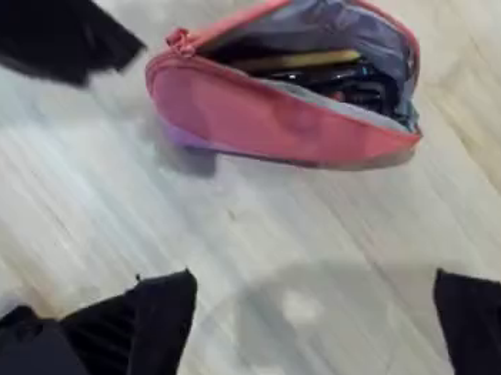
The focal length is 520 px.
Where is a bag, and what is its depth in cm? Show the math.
Position in the image: (230, 111)
Edge pixels: (147, 82), (416, 82)
Apparent span = 416 − 147 = 269 px
Physical span ≈ 21.9 cm
Distance = focal length × physical span / apparent span = 520 × 21.9 / 269 = 42.3 cm
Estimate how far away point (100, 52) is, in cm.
24.5
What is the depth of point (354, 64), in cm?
44.7
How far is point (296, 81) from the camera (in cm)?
43.9
